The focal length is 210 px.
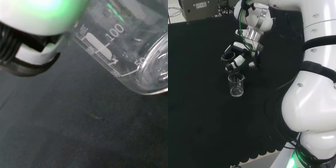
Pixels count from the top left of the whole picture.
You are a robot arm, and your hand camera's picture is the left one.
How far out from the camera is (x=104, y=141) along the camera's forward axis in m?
0.136

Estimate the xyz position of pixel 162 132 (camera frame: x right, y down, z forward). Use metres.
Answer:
(0.041, 0.025, 0.112)

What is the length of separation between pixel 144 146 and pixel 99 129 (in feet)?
0.124

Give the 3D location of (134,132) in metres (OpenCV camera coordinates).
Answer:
(0.029, 0.028, 0.124)

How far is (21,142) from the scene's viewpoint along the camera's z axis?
0.696ft

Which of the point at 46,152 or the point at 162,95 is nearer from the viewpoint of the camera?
the point at 162,95

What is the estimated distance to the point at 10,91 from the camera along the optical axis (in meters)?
0.348

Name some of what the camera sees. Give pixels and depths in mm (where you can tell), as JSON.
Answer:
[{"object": "beaker", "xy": [135, 52]}, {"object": "dark cloth", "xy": [55, 133], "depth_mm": 181}]

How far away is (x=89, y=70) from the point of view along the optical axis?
20.7 cm

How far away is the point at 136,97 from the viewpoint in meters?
0.141

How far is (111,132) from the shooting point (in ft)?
0.447

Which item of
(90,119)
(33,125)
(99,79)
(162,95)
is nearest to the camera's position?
(162,95)

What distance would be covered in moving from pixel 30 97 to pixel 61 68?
5.6cm

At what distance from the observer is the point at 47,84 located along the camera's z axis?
0.259 metres

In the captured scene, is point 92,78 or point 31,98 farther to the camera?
point 31,98

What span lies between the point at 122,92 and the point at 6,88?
0.276m

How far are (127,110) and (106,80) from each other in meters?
0.043

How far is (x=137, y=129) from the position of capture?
0.408 ft
